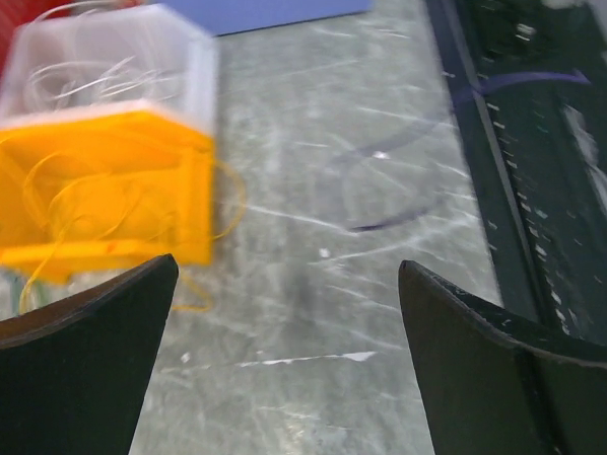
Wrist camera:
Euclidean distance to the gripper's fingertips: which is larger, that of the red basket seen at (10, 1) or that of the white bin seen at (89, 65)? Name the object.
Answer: the red basket
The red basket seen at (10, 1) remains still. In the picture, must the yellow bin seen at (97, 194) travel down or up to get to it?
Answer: up
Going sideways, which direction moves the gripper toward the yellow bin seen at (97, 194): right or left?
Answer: left
